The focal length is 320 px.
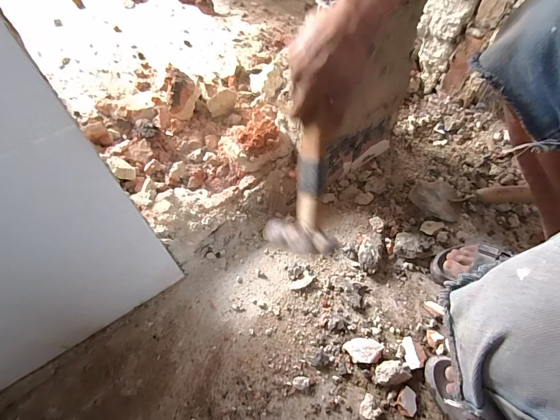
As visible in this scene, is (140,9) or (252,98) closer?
(252,98)

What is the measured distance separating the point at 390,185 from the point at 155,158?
1.628ft

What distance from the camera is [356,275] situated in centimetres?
57.2

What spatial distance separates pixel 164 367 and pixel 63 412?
0.473ft

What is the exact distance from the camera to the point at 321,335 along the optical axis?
0.51m

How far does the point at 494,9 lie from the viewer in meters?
0.63

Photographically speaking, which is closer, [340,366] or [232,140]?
[340,366]

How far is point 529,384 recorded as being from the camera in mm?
134

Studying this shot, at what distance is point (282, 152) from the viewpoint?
645mm

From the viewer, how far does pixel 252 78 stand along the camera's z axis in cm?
85.1

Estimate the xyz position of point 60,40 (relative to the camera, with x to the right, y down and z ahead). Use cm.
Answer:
(-59.4, -45.9, 98.0)

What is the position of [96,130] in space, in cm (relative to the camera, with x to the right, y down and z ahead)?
(-37.0, -15.8, 70.8)

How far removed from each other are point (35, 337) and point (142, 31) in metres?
0.88

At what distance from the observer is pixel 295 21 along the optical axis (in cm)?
105.6

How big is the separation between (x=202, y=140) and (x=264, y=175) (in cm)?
18.2

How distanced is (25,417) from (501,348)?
62.3 centimetres

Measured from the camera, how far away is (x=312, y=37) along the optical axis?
368 millimetres

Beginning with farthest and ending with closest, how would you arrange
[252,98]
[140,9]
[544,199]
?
1. [140,9]
2. [252,98]
3. [544,199]

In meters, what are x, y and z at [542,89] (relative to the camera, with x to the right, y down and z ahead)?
(0.240, -0.109, 0.279)

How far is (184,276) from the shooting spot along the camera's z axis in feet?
1.92

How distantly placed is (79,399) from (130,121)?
550 millimetres

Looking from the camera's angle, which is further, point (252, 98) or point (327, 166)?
point (252, 98)

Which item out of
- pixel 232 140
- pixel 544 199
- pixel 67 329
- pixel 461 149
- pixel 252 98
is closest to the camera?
pixel 544 199
